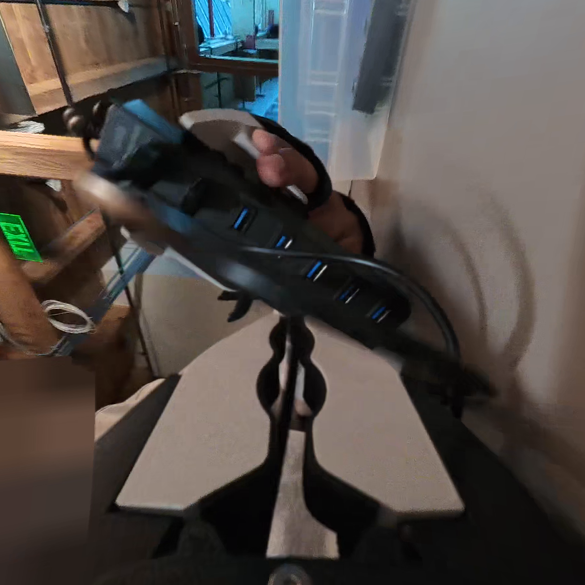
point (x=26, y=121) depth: 300.3 cm.
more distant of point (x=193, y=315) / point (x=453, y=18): Point (x=193, y=315).
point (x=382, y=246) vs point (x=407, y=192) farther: Point (x=382, y=246).
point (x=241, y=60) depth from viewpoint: 544.0 cm.
